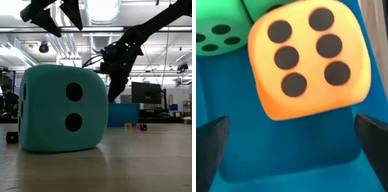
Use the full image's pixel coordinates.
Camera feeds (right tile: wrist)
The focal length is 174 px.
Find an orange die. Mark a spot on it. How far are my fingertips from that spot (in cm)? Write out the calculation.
Where the fingertips would meet: at (296, 124), depth ≈ 10.9 cm
Orange die: at (310, 58), depth ≈ 11.5 cm
Forward = object depth − fingertip depth = 11.5 − 10.9 = 0.6 cm
Right of the fingertips ≈ 1.0 cm
Down from the fingertips ≈ -4.2 cm
Distance = √(forward² + right² + down²) = √(0.6² + 1.0² + (-4.2)²) = 4.4 cm
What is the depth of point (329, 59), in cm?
11.3
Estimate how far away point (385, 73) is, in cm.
18.5
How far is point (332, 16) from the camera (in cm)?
11.6
